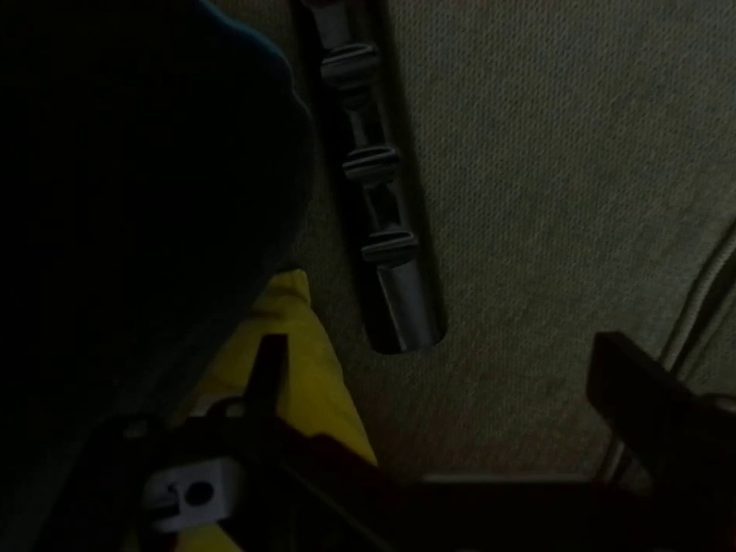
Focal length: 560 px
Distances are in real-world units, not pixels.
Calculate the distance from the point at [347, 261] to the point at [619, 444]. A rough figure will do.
9 inches.

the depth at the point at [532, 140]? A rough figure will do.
12 inches.

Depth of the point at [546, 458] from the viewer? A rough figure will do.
15 inches.

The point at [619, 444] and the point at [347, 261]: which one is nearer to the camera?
The point at [347, 261].

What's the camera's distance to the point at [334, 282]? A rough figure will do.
13 inches.

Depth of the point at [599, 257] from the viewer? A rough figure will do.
13 inches.

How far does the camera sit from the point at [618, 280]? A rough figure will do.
13 inches.

